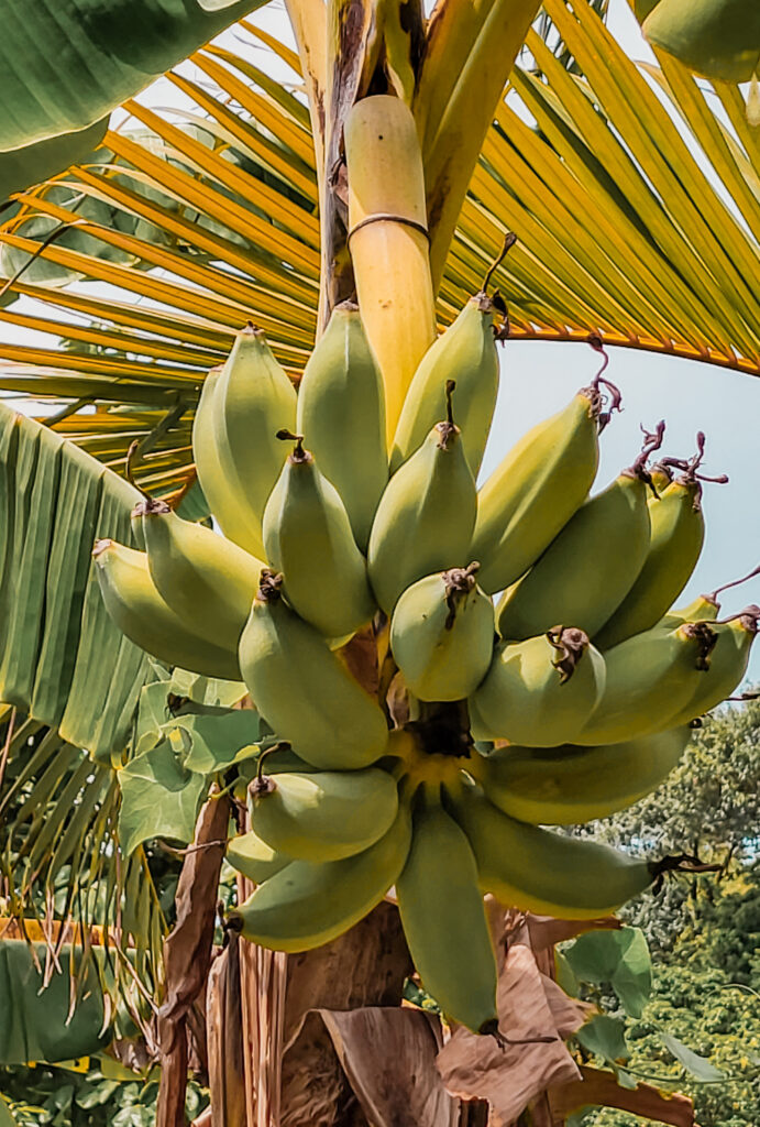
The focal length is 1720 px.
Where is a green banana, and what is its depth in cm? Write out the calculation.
Pixel: (345, 416)
Opposite edges: (334, 308), (362, 549)
Apparent size = √((362 − 334)² + (549 − 308)²) = 243 px
True size ≈ 10.7 cm
Distance from the camera = focal length × true size / apparent size = 1720 × 10.7 / 243 = 75.7 cm
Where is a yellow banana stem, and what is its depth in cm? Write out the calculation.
Pixel: (388, 240)
Opposite edges: (378, 95), (388, 442)
Apparent size = √((388 − 378)² + (442 − 95)²) = 347 px
True size ≈ 16.8 cm
Distance from the camera = focal length × true size / apparent size = 1720 × 16.8 / 347 = 83.3 cm
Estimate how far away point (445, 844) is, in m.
0.755
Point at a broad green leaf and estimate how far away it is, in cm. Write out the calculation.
Pixel: (157, 798)
Opposite edges: (128, 855), (171, 741)
Apparent size = √((171 − 128)² + (855 − 741)²) = 122 px
True size ≈ 6.4 cm
Distance from the camera = focal length × true size / apparent size = 1720 × 6.4 / 122 = 90.2 cm
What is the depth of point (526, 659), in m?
0.714
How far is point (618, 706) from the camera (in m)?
0.738
